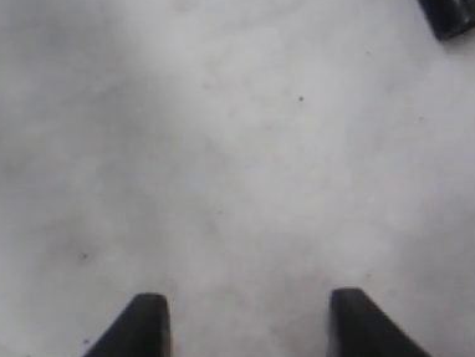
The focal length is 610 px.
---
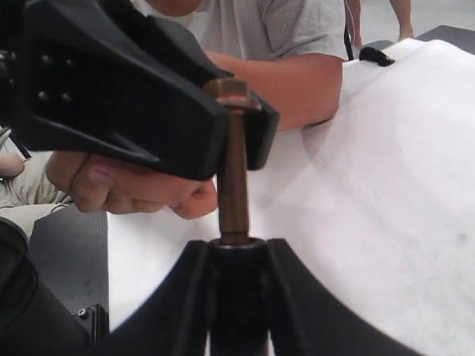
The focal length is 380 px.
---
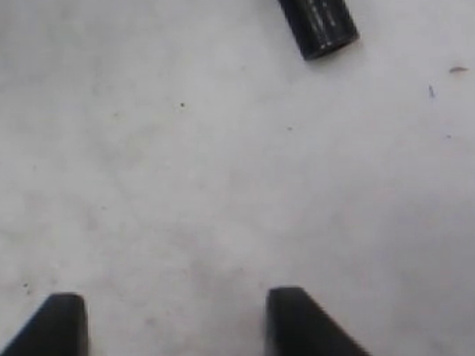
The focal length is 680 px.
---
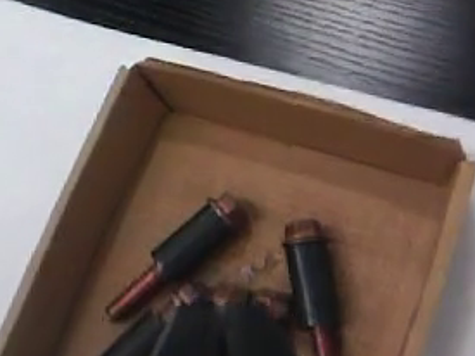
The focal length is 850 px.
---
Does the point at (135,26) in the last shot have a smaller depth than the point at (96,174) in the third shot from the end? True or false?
false
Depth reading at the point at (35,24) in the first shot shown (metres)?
0.20
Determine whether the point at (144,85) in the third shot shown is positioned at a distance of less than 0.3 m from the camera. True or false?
true
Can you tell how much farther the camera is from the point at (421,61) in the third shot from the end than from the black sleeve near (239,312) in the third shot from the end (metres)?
0.50
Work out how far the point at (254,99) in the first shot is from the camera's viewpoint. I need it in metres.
0.19
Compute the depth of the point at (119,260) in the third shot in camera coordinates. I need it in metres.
0.22
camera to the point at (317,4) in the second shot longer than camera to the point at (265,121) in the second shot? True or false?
true
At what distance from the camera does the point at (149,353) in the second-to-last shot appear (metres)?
0.22
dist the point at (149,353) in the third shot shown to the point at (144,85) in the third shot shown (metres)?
0.09
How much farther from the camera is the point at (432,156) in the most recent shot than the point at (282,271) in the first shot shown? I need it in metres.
0.14
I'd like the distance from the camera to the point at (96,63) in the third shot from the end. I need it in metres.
0.13
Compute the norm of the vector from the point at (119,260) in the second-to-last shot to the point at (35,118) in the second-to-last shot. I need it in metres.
0.05
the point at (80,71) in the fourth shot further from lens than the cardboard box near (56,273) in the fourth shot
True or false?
true
